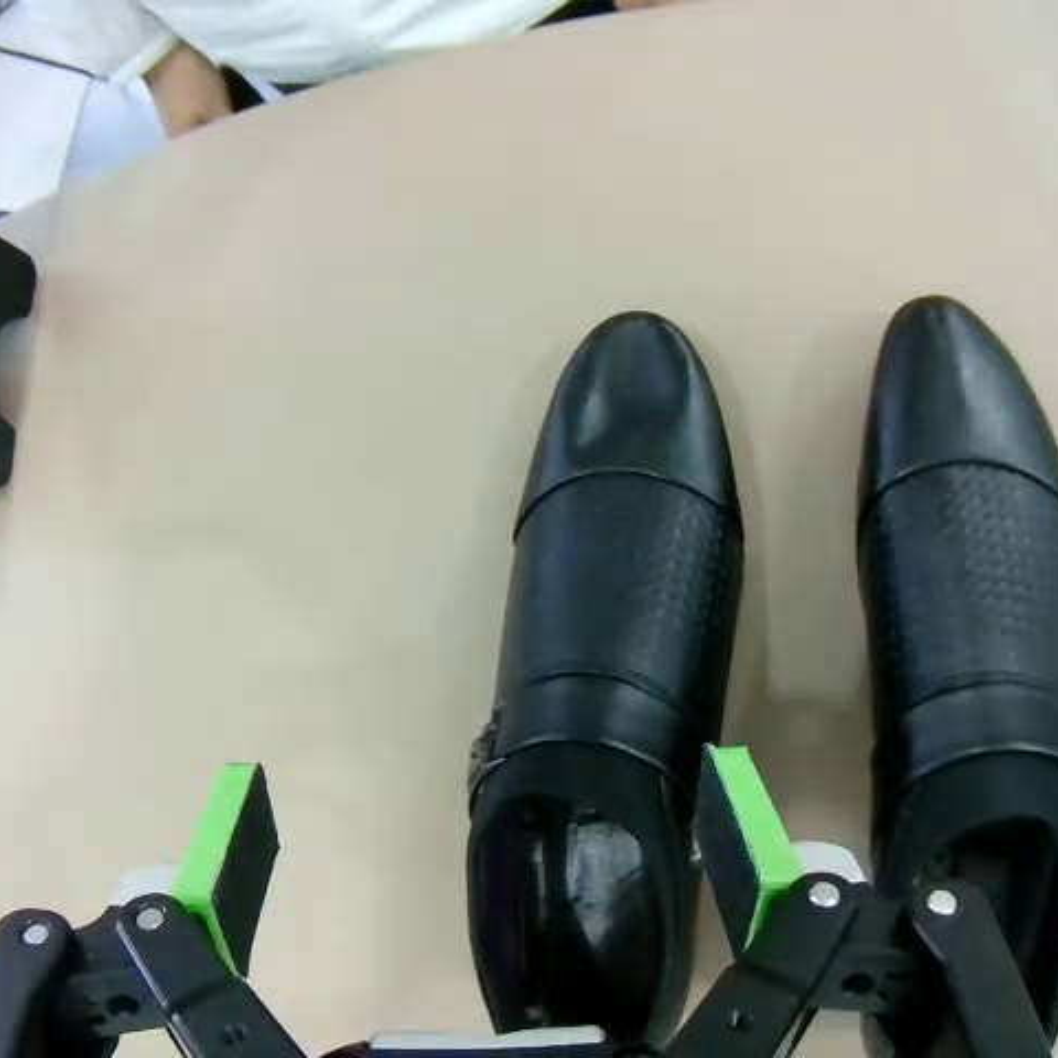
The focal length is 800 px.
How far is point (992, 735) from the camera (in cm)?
17.2
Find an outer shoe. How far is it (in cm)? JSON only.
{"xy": [979, 620], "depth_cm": 19.4}
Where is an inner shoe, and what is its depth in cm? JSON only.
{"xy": [616, 640], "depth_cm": 23.4}
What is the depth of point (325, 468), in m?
0.367
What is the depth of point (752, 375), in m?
0.293
